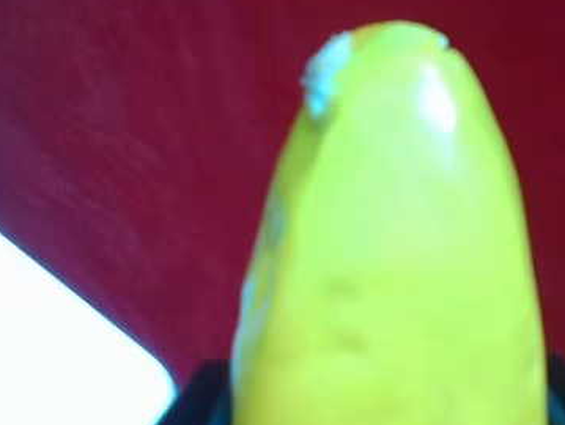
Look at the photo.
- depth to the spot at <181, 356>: 11.2 in
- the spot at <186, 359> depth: 11.2 in
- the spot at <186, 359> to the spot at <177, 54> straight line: 3.6 in
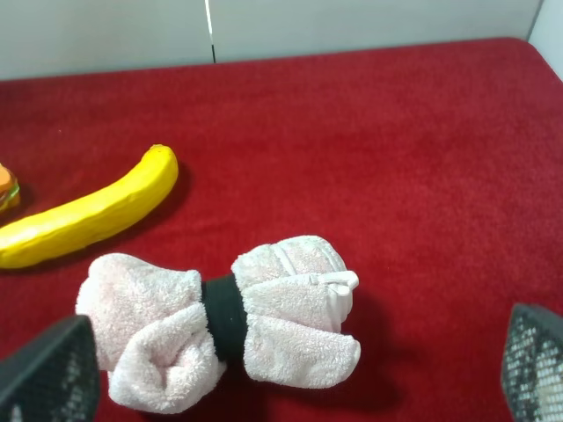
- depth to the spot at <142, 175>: 18.5 in
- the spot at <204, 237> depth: 18.5 in
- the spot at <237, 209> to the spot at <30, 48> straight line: 12.9 in
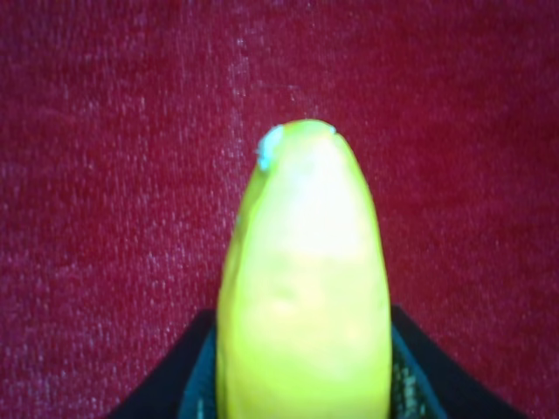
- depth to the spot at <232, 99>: 6.2 in
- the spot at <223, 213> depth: 6.1 in
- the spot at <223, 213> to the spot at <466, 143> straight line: 3.1 in
